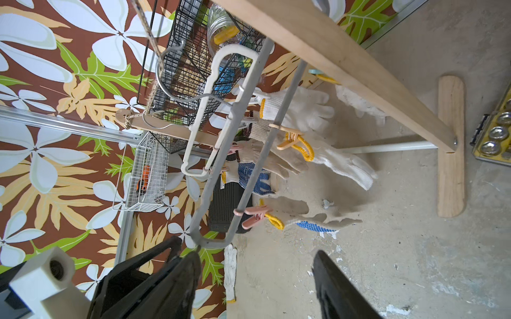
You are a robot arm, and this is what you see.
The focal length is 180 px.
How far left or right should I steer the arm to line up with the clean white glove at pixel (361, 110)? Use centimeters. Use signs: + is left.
-24.9
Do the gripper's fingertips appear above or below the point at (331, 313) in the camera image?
above
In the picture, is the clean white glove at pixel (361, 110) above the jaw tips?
yes
